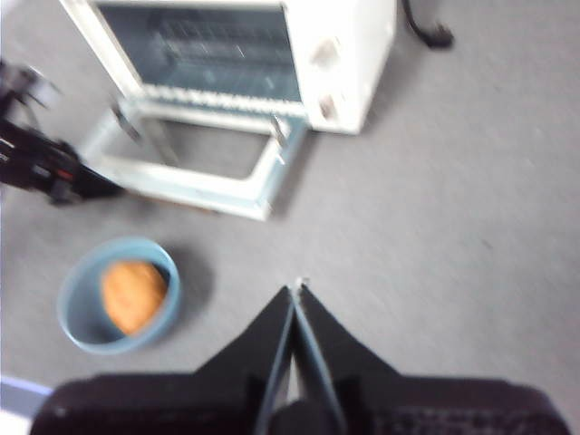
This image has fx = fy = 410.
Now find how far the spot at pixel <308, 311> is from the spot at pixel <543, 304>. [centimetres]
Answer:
37.9 centimetres
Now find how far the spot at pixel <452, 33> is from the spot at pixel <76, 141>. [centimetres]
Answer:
59.9 centimetres
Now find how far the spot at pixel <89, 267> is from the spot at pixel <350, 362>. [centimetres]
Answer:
43.5 centimetres
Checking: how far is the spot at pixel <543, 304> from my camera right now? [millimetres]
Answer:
399 millimetres
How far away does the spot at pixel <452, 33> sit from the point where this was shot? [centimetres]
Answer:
62.6 centimetres
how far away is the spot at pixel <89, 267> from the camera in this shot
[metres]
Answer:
0.448 metres
